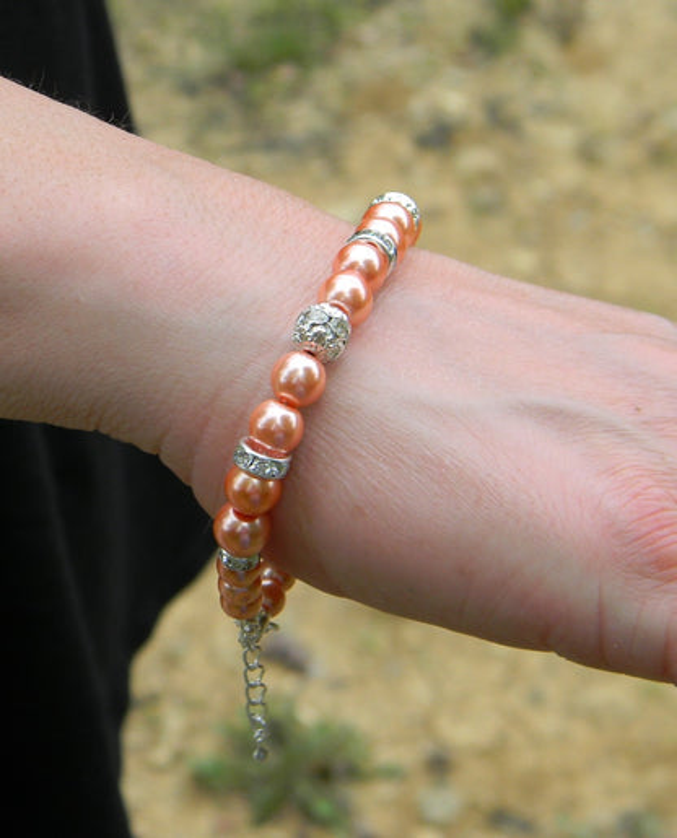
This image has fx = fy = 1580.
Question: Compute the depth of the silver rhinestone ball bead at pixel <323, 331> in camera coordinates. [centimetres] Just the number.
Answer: 23.2

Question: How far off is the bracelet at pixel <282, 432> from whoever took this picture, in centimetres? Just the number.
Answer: 23.0

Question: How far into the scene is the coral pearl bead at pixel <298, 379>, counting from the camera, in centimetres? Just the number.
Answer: 23.0

